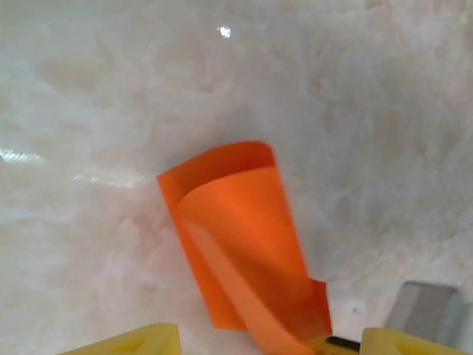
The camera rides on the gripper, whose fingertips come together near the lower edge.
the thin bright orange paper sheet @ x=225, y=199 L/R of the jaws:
left
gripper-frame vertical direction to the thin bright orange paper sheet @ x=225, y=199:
down
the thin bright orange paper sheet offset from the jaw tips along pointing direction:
129mm
